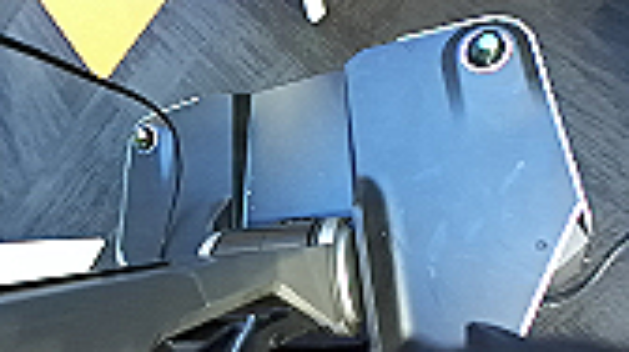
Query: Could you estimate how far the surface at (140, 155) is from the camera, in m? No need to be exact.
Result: That's 0.58m.
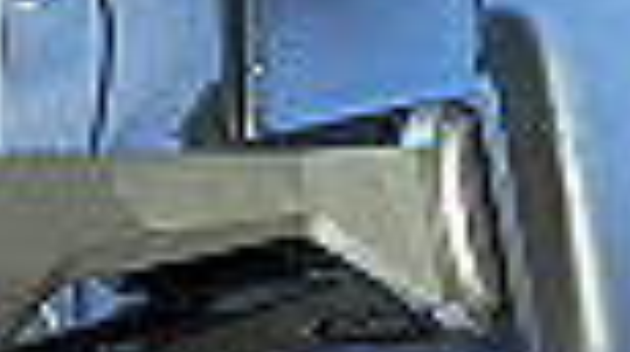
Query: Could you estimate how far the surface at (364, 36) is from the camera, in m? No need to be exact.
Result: That's 0.50m.
